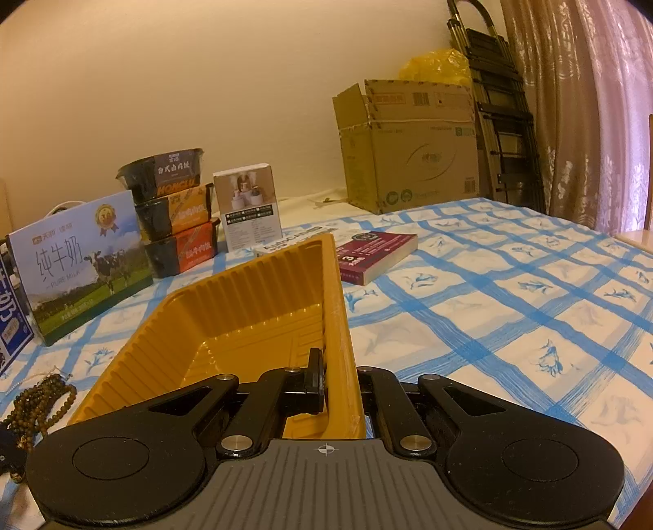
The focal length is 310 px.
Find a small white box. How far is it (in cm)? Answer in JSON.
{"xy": [249, 208], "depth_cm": 66.2}
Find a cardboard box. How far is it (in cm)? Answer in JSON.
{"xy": [412, 147], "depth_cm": 80.8}
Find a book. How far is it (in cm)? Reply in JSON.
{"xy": [379, 254], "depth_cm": 47.8}
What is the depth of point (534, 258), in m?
0.44
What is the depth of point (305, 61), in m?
1.07
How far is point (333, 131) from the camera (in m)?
1.21
